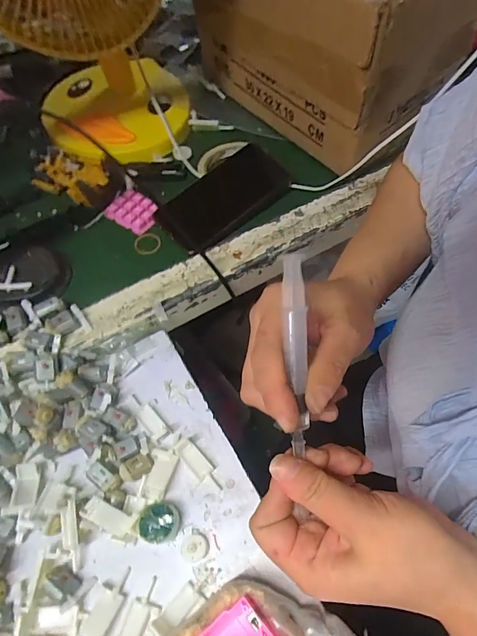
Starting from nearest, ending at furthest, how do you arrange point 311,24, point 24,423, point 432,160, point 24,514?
point 432,160 → point 24,514 → point 24,423 → point 311,24

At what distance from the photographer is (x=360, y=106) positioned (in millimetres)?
426

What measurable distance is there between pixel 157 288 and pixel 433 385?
312 mm

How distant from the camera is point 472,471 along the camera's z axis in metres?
0.20

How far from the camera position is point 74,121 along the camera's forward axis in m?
0.57

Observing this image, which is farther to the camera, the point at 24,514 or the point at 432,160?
the point at 24,514

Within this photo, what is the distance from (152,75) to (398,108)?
1.156 feet

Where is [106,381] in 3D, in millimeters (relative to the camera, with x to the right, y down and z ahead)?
(-125, 69, 387)

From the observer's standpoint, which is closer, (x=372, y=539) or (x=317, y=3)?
(x=372, y=539)

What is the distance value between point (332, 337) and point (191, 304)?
0.845 ft

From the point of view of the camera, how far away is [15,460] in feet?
1.17

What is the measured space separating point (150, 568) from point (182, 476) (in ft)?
0.26

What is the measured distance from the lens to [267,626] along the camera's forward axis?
0.789 ft

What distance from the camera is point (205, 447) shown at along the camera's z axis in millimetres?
354

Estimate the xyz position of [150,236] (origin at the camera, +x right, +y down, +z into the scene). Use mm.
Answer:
(-100, -91, 495)

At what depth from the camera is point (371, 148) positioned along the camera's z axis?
484 millimetres

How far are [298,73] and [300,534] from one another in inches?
19.34

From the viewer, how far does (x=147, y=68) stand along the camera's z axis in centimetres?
61.1

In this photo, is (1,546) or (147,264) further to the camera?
(147,264)

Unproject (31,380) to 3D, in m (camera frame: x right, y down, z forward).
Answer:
(-0.195, 0.067, 0.391)

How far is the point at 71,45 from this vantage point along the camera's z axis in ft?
1.51

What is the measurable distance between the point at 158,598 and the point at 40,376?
0.756ft

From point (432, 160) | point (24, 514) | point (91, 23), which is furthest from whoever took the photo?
point (91, 23)
